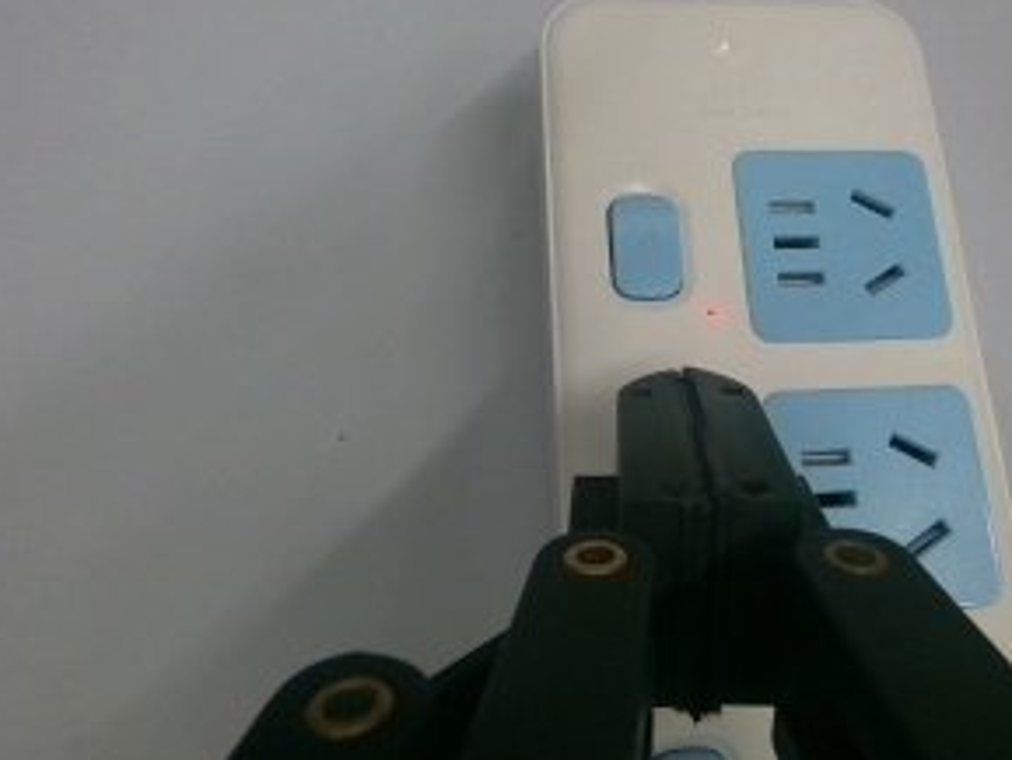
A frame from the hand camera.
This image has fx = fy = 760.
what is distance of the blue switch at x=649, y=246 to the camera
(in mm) About 126 mm.
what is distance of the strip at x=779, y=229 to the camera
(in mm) About 128 mm.
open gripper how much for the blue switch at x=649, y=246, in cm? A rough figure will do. About 1 cm.
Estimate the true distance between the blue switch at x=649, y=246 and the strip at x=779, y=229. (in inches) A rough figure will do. About 1 in.
